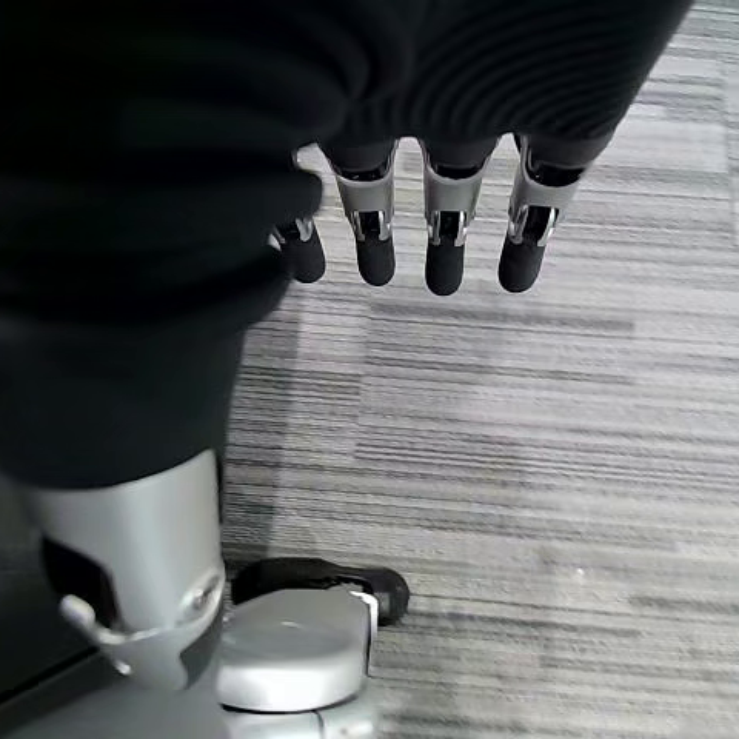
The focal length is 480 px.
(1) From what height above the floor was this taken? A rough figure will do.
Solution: around 58 cm
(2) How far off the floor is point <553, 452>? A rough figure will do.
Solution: around 0 cm
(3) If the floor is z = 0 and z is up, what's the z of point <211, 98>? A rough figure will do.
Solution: around 53 cm
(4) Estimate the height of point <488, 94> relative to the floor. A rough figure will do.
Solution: around 51 cm
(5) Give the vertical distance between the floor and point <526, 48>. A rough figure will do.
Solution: around 52 cm
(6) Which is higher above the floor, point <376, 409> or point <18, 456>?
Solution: point <18, 456>
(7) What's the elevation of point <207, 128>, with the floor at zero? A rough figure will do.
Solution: around 53 cm
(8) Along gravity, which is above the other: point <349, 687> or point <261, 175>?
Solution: point <261, 175>
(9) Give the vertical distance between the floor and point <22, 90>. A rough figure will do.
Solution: around 54 cm
